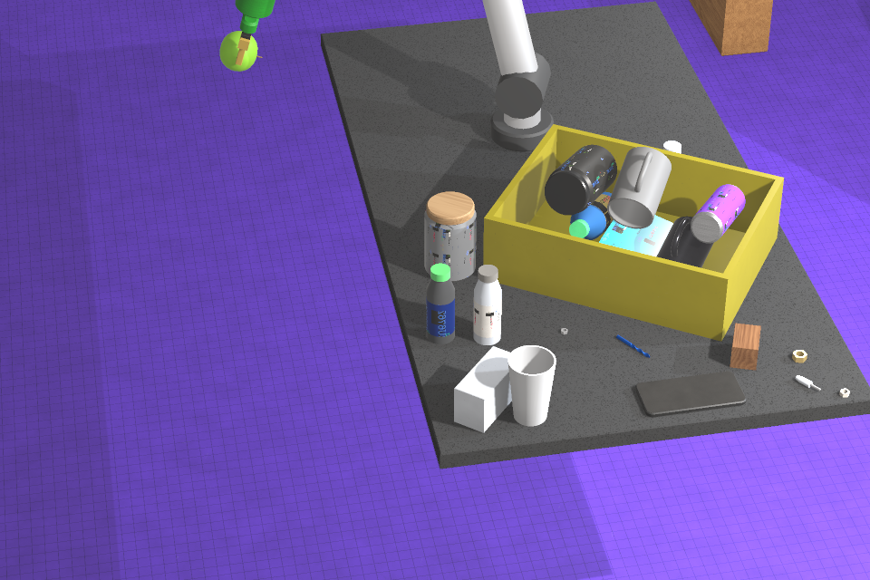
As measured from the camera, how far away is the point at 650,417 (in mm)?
3043

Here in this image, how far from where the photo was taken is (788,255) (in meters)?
3.365

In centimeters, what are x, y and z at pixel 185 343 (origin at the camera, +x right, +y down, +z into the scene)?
(-51.8, 11.0, 427.5)

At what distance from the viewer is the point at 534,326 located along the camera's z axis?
321.7 cm

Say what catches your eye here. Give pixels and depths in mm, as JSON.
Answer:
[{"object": "bottle", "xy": [440, 305], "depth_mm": 3136}]

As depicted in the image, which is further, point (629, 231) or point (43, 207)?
point (43, 207)

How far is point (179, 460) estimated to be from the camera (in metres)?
3.983

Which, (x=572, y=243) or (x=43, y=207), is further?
(x=43, y=207)

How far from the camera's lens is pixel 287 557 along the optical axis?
3.771 meters

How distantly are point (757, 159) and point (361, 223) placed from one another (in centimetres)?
95.3

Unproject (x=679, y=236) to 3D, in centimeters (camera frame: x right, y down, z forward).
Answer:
(38.1, -8.4, 321.8)

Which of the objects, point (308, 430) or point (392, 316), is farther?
point (392, 316)

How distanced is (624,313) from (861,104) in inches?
78.03

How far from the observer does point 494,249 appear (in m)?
3.271

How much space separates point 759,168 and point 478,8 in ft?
3.245

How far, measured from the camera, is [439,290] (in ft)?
10.251

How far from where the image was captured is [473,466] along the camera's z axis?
13.018 ft

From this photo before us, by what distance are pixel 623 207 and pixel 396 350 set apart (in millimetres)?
1017
